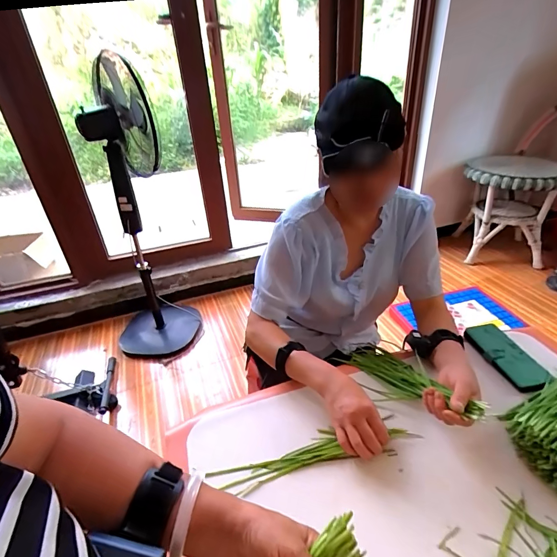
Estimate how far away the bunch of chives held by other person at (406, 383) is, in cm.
62.0
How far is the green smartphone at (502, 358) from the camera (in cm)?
70.0
